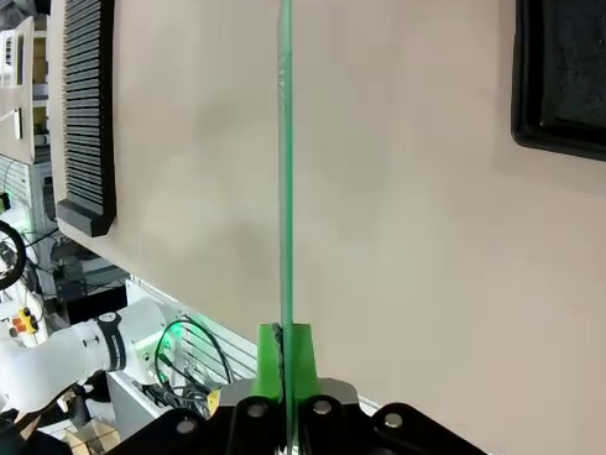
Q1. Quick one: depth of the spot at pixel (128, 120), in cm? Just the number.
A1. 61.4

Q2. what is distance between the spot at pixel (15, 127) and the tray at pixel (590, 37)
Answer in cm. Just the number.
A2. 200.7

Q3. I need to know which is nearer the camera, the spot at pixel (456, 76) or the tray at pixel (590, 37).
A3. tray at pixel (590, 37)

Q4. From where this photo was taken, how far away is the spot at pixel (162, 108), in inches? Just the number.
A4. 21.4

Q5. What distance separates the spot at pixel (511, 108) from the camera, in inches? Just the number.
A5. 10.8

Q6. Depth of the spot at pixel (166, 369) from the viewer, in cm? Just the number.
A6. 92.9

